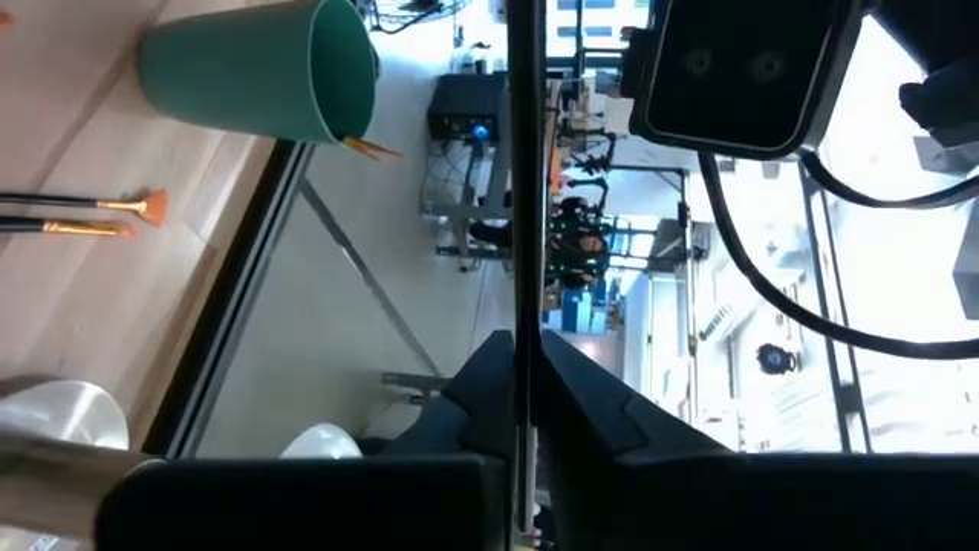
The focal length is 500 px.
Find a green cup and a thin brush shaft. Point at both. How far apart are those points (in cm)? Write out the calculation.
Green cup: pixel (263, 69), depth ≈ 26.8 cm
Thin brush shaft: pixel (69, 201), depth ≈ 26.0 cm
Gap in the image plane ≈ 12.3 cm
Depth gap = 26.8 − 26.0 = 0.8 cm
Straight-line distance = √(gap in the image plane² + depth gap²) = √(12.3² + 0.8²) = 12.3 cm
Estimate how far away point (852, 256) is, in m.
2.735
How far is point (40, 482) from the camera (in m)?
0.222
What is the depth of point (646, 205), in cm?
441.0
